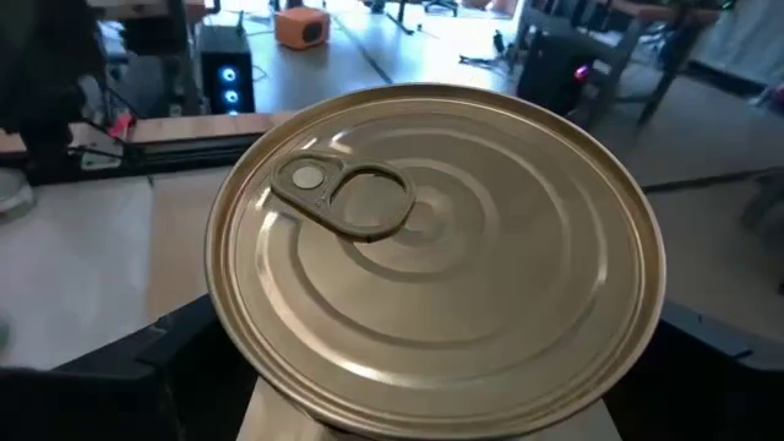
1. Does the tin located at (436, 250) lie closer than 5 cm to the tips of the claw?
Yes.
